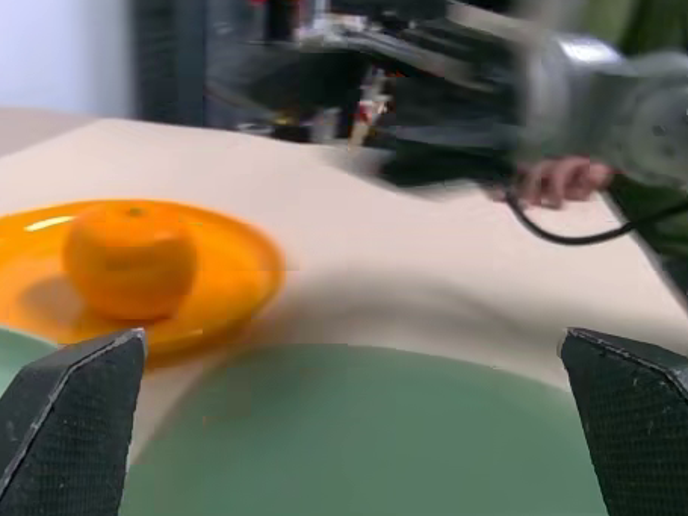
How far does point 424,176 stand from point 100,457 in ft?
0.537

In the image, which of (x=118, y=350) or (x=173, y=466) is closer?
(x=118, y=350)

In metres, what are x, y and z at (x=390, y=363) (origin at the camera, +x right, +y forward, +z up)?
(0.024, 0.311, -0.055)

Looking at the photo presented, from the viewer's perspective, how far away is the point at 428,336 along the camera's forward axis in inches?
13.41

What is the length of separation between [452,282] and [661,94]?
17.1cm

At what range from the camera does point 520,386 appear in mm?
303

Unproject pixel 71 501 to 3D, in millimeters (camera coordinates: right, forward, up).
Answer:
(-33, 68, -30)

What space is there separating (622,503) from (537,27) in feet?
0.625

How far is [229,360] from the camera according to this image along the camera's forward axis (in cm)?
29.8

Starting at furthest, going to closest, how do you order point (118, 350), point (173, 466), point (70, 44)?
point (70, 44), point (173, 466), point (118, 350)

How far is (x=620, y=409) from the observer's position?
85 mm

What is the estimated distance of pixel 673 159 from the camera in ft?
0.936

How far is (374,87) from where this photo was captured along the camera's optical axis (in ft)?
0.862

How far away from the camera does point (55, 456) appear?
0.065m

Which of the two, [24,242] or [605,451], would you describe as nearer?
[605,451]

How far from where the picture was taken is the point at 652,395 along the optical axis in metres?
0.078

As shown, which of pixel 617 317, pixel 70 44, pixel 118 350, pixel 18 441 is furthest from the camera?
pixel 70 44

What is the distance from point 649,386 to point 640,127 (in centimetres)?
23.6

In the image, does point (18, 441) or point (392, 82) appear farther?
point (392, 82)

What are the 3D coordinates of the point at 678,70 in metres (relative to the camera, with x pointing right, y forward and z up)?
(0.146, 0.276, 0.082)

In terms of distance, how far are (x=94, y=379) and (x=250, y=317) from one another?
0.253 meters

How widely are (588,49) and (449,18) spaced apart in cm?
7.5

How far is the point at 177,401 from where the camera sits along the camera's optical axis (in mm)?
265
